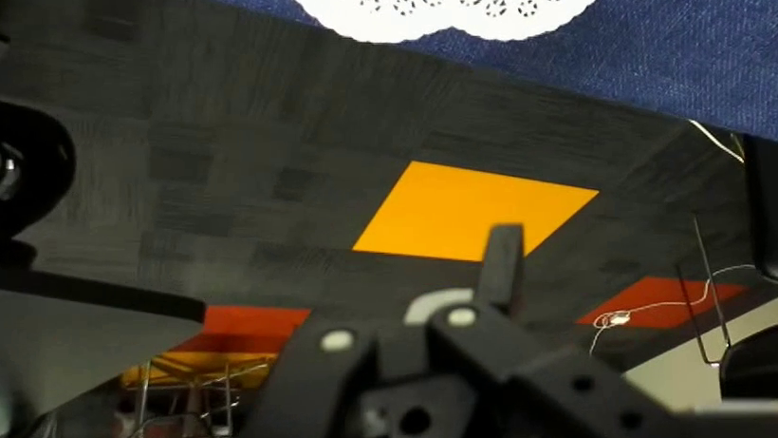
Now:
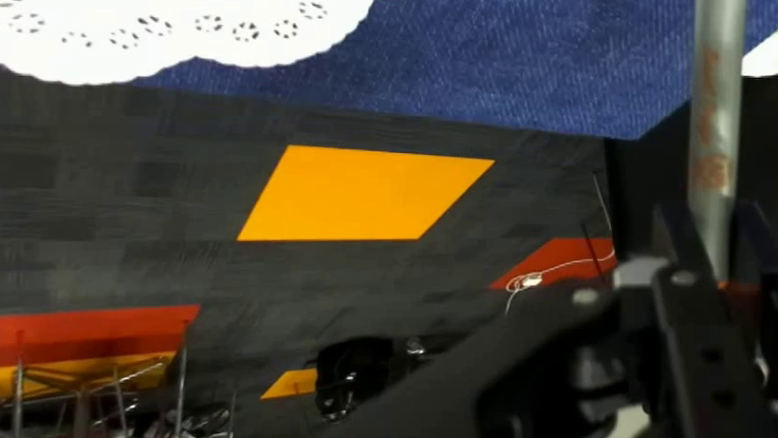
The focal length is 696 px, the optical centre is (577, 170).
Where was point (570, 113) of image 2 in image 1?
[743, 111]
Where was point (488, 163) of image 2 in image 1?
[592, 194]
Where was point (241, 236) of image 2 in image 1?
[356, 245]
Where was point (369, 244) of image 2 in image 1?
[470, 265]
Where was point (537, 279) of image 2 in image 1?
[625, 318]
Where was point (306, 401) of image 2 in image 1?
hidden
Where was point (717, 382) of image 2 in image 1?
on the gripper
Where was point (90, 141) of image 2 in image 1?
[243, 144]
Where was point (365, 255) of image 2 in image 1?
[465, 275]
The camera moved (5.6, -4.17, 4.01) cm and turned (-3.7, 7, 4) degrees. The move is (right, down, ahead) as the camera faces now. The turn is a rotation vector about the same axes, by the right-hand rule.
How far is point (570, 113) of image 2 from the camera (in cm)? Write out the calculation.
In image 1: (743, 111)
Lens distortion: small
With the camera's turn undone = (743, 111) rotated by (3.7, -7, -4) degrees = (650, 59)
Disparity in x = 650 − 570 = 80 px
Pixels from centre = 650 − 577 = 73 px
Depth = (focal length × move right − pixels from centre × move ahead) ÷ disparity = (696 × 5.6 − 73 × 4.01) ÷ 80 = (3897.6 − 292.73) ÷ 80 = 3604.87 ÷ 80 = 45.1 cm
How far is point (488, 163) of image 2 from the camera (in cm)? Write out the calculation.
In image 1: (592, 194)
Lens distortion: small
With the camera's turn undone = (592, 194) rotated by (3.7, -7, -4) degrees = (507, 151)
Disparity in x = 507 − 488 = 19 px
Pixels from centre = 507 − 577 = -70 px
Depth = (focal length × move right − pixels from centre × move ahead) ÷ disparity = (696 × 5.6 − (-70) × 4.01) ÷ 19 = (3897.6 − (-280.7)) ÷ 19 = 4178.3 ÷ 19 = 219.9 cm
